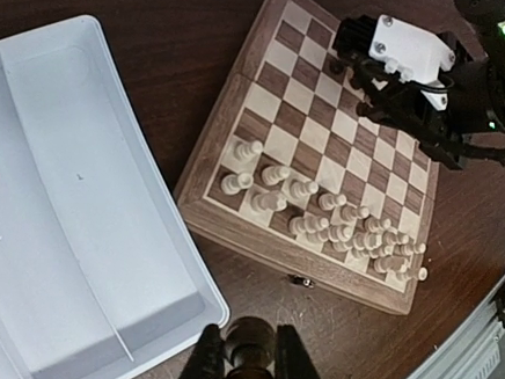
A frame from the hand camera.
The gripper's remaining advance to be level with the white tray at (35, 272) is 128 millimetres.
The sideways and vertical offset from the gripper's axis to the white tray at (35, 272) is 163 millimetres left and 112 millimetres down.
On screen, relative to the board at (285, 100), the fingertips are lower.
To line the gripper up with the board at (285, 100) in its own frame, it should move 34 millimetres right and 32 millimetres down.
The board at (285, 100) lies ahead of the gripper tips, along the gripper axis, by 293 millimetres.
